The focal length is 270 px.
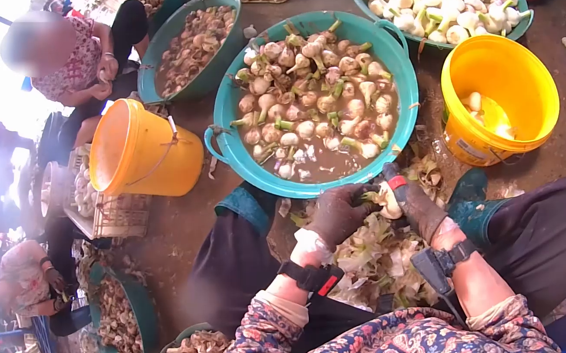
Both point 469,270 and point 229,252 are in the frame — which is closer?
point 469,270

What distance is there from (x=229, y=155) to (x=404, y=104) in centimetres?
45.6

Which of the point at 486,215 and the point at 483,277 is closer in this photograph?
the point at 483,277

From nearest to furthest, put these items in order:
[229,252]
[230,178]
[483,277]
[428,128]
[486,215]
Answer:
1. [483,277]
2. [486,215]
3. [229,252]
4. [428,128]
5. [230,178]

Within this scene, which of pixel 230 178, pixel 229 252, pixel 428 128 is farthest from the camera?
pixel 230 178

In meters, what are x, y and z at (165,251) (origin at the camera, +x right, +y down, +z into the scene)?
(-0.487, 0.286, 0.983)

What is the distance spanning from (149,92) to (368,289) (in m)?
1.073

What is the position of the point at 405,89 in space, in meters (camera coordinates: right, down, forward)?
(0.277, -0.212, 0.563)

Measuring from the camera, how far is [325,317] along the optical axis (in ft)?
1.280

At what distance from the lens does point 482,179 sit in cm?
53.2

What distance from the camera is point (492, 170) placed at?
1.845 feet

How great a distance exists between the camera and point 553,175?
1.534 feet

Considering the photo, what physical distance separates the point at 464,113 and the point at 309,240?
1.162ft

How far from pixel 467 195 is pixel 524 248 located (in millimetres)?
307

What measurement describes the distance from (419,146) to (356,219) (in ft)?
1.300

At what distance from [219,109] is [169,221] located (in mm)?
519

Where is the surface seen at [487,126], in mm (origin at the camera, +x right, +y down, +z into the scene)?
(557, -161, 582)

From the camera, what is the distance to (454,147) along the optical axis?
0.587m

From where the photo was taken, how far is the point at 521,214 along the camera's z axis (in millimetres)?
284

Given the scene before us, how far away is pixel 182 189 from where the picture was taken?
94.0 cm

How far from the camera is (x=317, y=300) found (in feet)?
1.506

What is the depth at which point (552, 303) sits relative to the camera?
0.203 m
